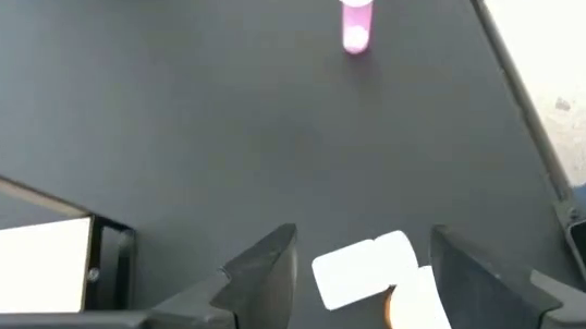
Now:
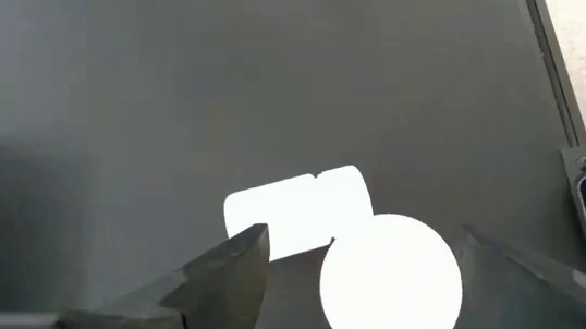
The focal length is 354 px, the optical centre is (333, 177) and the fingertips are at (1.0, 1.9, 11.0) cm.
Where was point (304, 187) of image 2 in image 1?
[367, 250]
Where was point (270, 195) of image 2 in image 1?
[344, 257]
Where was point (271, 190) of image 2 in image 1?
[344, 253]
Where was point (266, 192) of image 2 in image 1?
[340, 255]
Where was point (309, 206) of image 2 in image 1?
[373, 263]
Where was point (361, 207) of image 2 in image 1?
[408, 262]
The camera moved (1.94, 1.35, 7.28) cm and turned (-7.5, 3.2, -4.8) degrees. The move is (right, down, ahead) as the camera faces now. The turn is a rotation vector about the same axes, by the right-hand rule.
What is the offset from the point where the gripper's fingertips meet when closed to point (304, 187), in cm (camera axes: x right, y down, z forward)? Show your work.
Match in image 1: (367, 250)
Lens distortion: small
Without the rotation = (367, 250) rotated by (7.5, -3.2, 4.8) degrees = (343, 204)
Disparity in x = 343 − 304 = 39 px
Pixels from centre = 343 − 333 = 10 px
Depth = (focal length × move right − pixels from centre × move ahead) / disparity = (354 × 1.94 − 10 × 7.28) / 39 = (686.76 − 72.8) / 39 = 613.96 / 39 = 15.7 cm
Right of the camera = (x − centre x) × depth / focal length = (304 − 333) × 15.7 / 354 = -1.3 cm
Down from the camera = (y − centre y) × depth / focal length = (187 − 177) × 15.7 / 354 = 0.4 cm
From the fingertips = (right, down, depth) − fingertips = (-1.3, 0.4, 15.7) − (1.0, 1.9, 11.0) = (-2.3, -1.5, 4.7) cm
Would the fingertips close on that exact spot? no
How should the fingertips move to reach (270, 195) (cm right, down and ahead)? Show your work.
Match in image 1: (344, 257)
Lens distortion: small
Without the rotation = (344, 257) rotated by (7.5, -3.2, 4.8) degrees = (320, 209)
Disparity in x = 320 − 270 = 50 px
Pixels from centre = 320 − 333 = -13 px
Depth = (focal length × move right − pixels from centre × move ahead) / disparity = (354 × 1.94 − (-13) × 7.28) / 50 = (686.76 − (-94.64)) / 50 = 781.4 / 50 = 15.6 cm
Right of the camera = (x − centre x) × depth / focal length = (270 − 333) × 15.6 / 354 = -2.8 cm
Down from the camera = (y − centre y) × depth / focal length = (195 − 177) × 15.6 / 354 = 0.8 cm
From the fingertips = (right, down, depth) − fingertips = (-2.8, 0.8, 15.6) − (1.0, 1.9, 11.0) = (-3.8, -1.1, 4.6) cm
Would the fingertips close on that exact spot? no
